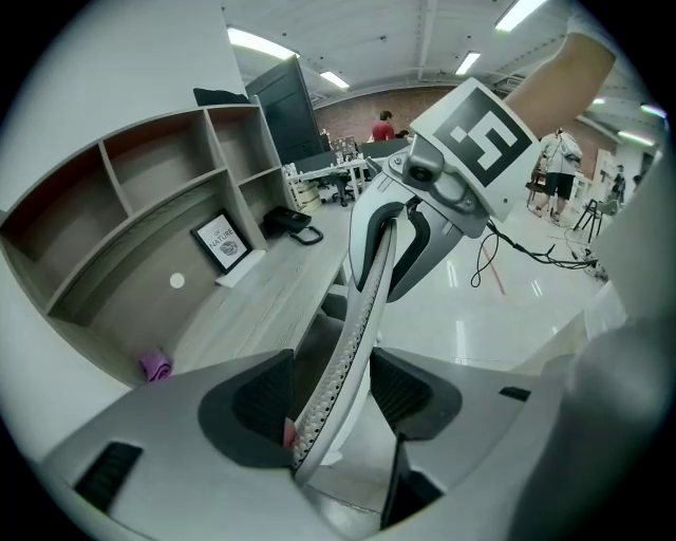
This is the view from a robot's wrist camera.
Tell me the distance from the viewpoint to point x=368, y=240. [centimeters] 14.0 cm
depth from camera for the phone at x=284, y=221
[centimeters] 65.9 cm
Point x=325, y=156 and point x=270, y=194: which of them is farther from the lens? point x=325, y=156
Give me the depth of point x=393, y=353. [centimeters] 8.2 cm
Depth of point x=444, y=235 from the viewer, in centimeters? 11.8 cm
Is it point x=462, y=273 or point x=376, y=359 that's farther from the camera? point x=462, y=273
